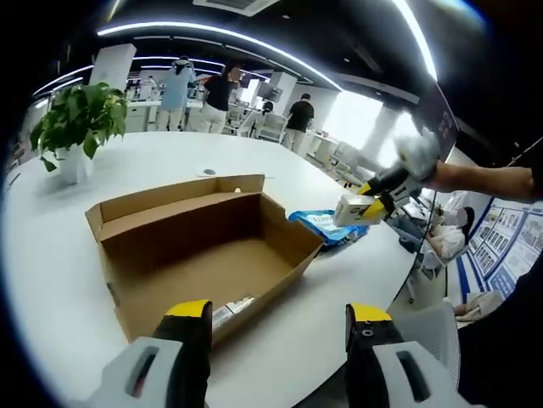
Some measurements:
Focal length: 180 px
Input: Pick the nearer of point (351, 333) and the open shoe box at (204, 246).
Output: Looks like point (351, 333).
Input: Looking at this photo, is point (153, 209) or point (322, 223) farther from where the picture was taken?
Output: Point (322, 223) is the farther one.
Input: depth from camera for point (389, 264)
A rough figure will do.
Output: Looks like 461 mm.
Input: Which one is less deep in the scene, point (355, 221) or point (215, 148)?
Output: Pretty sure it's point (355, 221).
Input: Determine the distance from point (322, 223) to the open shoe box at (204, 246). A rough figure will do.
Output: It comes to 271 mm.
